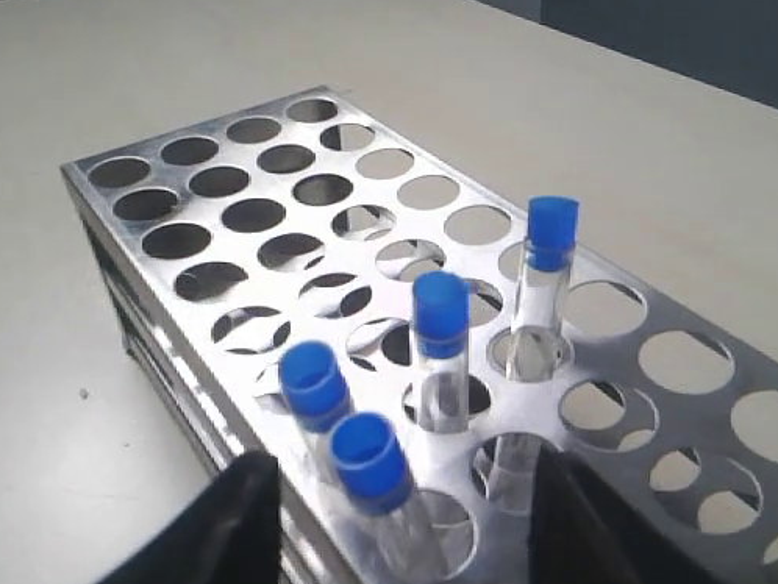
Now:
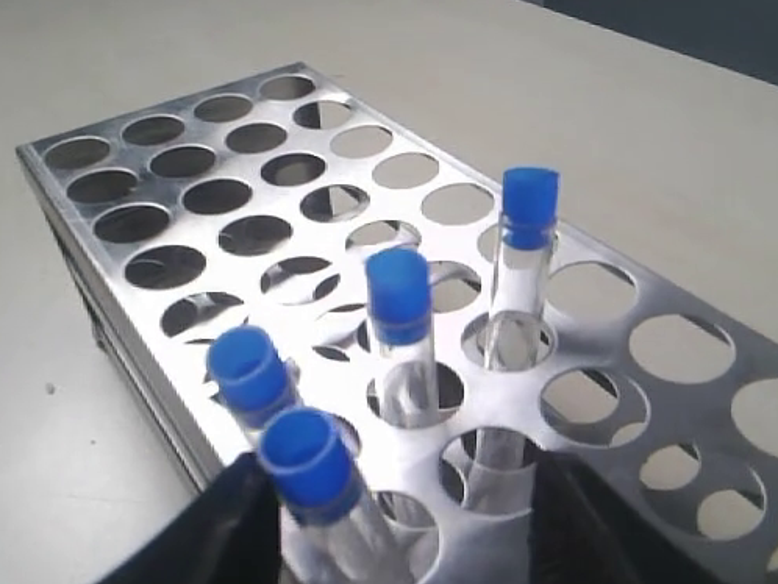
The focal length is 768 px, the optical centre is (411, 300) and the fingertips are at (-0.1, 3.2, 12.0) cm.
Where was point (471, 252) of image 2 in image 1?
[491, 270]
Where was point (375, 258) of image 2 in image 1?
[420, 280]
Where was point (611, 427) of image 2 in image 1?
[617, 433]
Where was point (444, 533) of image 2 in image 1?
[478, 526]
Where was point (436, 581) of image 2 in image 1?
[473, 568]
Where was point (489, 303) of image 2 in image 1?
[512, 319]
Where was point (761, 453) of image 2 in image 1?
[758, 458]
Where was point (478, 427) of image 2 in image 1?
[503, 432]
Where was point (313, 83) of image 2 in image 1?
[335, 105]
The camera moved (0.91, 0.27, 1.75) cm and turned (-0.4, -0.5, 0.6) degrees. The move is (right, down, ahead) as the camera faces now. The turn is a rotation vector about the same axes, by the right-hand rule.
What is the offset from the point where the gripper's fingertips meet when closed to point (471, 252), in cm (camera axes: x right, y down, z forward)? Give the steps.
In image 1: (491, 270)
Lens distortion: small
With the camera's turn undone = (491, 270) rotated by (0.4, 0.5, -0.6) degrees = (497, 264)
Parallax in x = 497 - 471 = 26 px
Pixels from centre = 497 - 411 = 86 px
Depth = (focal length · move right - pixels from centre · move ahead) / parallax = (768 · 0.91 - 86 · 1.75) / 26 = (698.88 - 150.5) / 26 = 548.38 / 26 = 21.1 cm
Right of the camera = (x - centre x) · depth / focal length = (471 - 411) · 21.1 / 768 = 1.6 cm
Down from the camera = (y - centre y) · depth / focal length = (252 - 300) · 21.1 / 768 = -1.3 cm
From the fingertips = (right, down, depth) - fingertips = (1.6, -1.3, 21.1) - (-0.1, 3.2, 12.0) = (1.7, -4.5, 9.1) cm
Would closing now pinch that exact spot? no
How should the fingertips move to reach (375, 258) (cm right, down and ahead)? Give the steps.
In image 1: (420, 280)
Lens distortion: small
With the camera's turn undone = (420, 280) rotated by (0.4, 0.5, -0.6) degrees = (426, 275)
Parallax in x = 426 - 375 = 51 px
Pixels from centre = 426 - 411 = 15 px
Depth = (focal length · move right - pixels from centre · move ahead) / parallax = (768 · 0.91 - 15 · 1.75) / 51 = (698.88 - 26.25) / 51 = 672.63 / 51 = 13.2 cm
Right of the camera = (x - centre x) · depth / focal length = (375 - 411) · 13.2 / 768 = -0.6 cm
Down from the camera = (y - centre y) · depth / focal length = (258 - 300) · 13.2 / 768 = -0.7 cm
From the fingertips = (right, down, depth) - fingertips = (-0.6, -0.7, 13.2) - (-0.1, 3.2, 12.0) = (-0.5, -3.9, 1.2) cm
Would closing now pinch that exact spot? no
